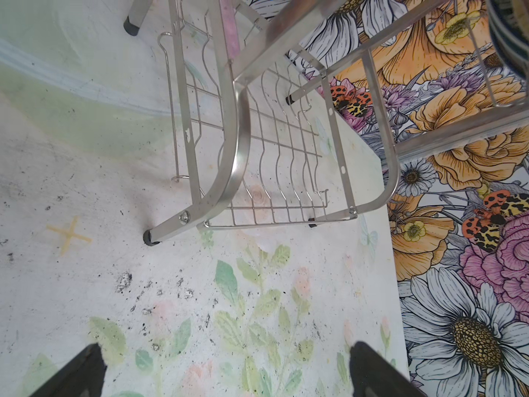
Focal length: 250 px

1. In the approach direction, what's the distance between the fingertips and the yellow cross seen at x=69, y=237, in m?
0.120 meters.
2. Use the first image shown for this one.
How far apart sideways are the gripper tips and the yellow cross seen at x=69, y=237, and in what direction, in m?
Left: 0.130 meters.
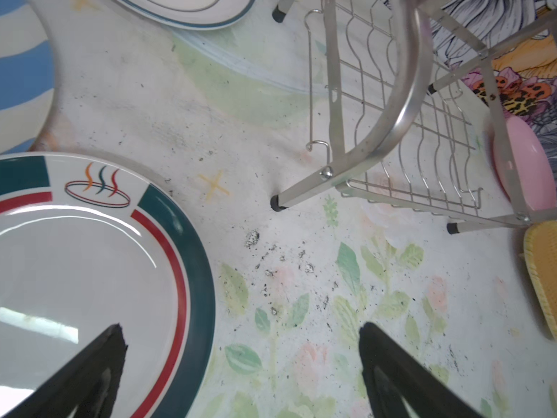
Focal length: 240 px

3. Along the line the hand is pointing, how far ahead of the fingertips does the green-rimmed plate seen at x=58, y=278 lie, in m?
0.063 meters.
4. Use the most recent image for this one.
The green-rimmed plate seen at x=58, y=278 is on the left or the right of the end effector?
Left.
